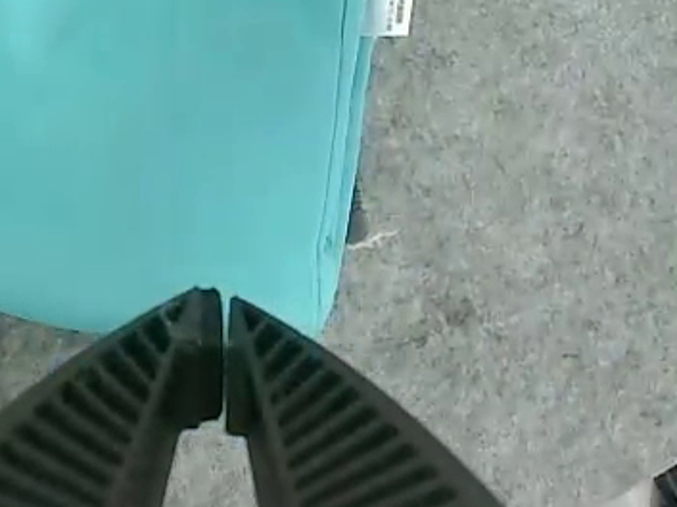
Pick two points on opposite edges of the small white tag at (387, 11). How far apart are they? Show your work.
Real size: about 1.3 cm
Endpoints: (366, 10), (412, 14)
Size in the image = sqrt((412 - 366)^2 + (14 - 10)^2) = 46 px
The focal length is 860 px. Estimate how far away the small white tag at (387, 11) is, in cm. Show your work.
Distance from the camera = focal length * real size / size in the image = 860 * 1.3 / 46 = 24.3 cm
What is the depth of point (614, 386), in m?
0.368
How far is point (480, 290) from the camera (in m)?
0.352
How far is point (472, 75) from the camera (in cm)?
35.4
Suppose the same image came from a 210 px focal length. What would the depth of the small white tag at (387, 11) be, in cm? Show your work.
Distance from the camera = focal length * real size / size in the image = 210 * 1.3 / 46 = 5.9 cm
